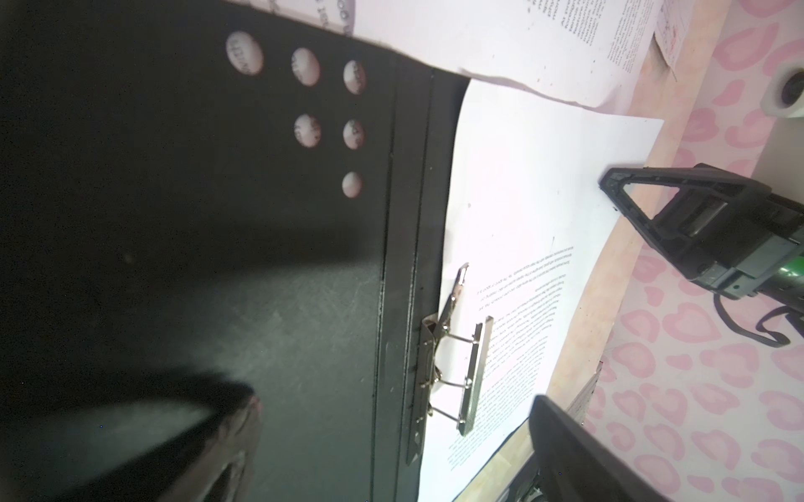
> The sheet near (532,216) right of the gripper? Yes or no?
Yes.
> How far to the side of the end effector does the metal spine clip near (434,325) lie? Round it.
Right: 2 centimeters.
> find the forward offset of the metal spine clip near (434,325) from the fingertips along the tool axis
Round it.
5 centimeters.
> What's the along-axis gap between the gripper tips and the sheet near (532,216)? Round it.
11 centimeters.
